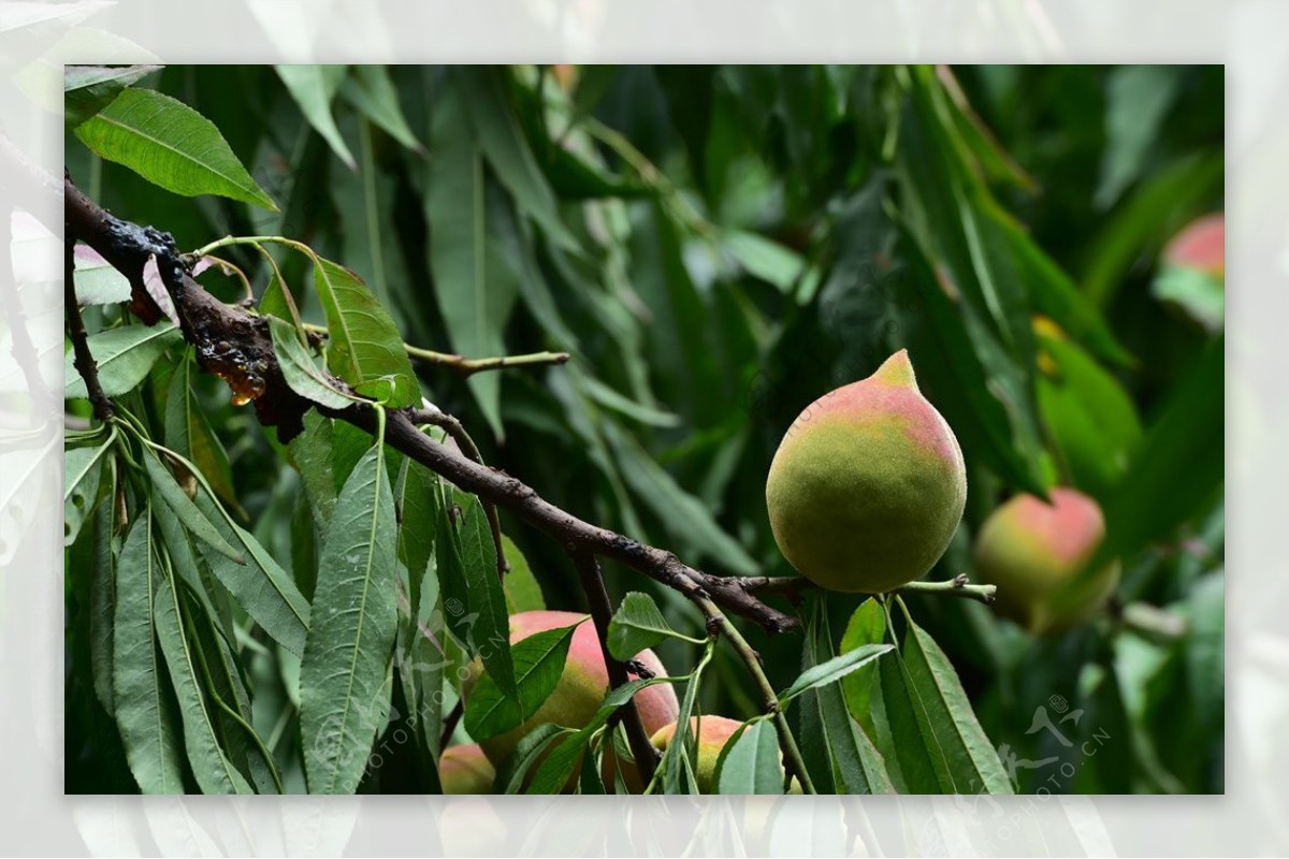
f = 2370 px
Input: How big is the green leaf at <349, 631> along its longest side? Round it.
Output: 10 centimeters
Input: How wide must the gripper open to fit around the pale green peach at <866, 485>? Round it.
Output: 6 centimeters
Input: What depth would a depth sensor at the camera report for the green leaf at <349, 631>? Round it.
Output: 70 centimeters
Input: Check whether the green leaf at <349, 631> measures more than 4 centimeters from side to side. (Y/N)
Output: N
